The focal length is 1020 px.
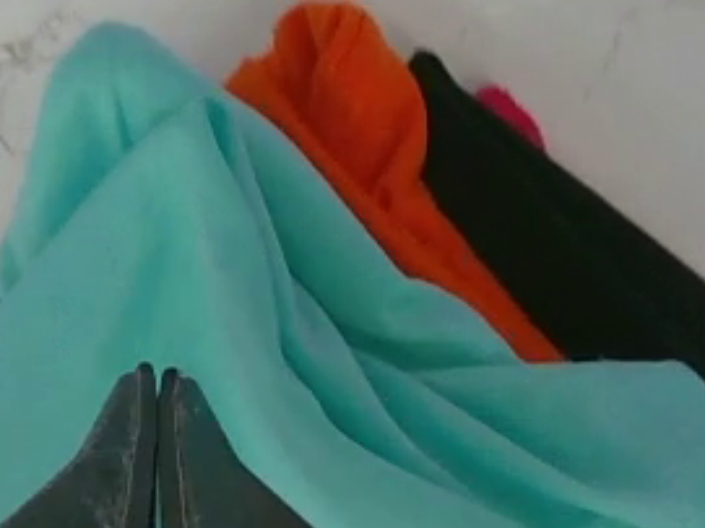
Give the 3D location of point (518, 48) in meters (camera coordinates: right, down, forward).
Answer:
(0.041, -0.055, 0.267)

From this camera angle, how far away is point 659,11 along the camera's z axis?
0.262 meters

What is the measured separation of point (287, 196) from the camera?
20.8 cm

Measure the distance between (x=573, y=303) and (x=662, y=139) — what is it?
6.0cm

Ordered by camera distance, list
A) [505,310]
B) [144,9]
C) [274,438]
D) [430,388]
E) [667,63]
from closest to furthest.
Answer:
1. [274,438]
2. [430,388]
3. [505,310]
4. [667,63]
5. [144,9]

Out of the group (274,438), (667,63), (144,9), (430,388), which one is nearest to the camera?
(274,438)

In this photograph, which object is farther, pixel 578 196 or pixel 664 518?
pixel 578 196

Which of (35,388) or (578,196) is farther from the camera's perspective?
(578,196)

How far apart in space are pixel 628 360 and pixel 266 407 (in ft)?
0.268

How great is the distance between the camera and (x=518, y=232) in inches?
8.91

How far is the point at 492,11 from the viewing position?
0.269m

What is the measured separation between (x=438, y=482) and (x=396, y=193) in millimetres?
66

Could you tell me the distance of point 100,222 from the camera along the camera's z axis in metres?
0.204

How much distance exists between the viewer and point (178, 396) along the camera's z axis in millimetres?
134

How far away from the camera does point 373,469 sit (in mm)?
179

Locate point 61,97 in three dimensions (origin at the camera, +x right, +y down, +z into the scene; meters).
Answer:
(-0.062, -0.036, 0.211)

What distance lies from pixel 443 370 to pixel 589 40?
10.6 centimetres

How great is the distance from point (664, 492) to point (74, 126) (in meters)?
0.135

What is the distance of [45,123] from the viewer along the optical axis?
0.703 ft

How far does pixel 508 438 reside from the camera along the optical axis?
0.195 metres

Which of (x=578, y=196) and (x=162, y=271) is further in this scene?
(x=578, y=196)

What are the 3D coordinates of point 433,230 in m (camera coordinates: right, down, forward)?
(0.017, -0.007, 0.224)
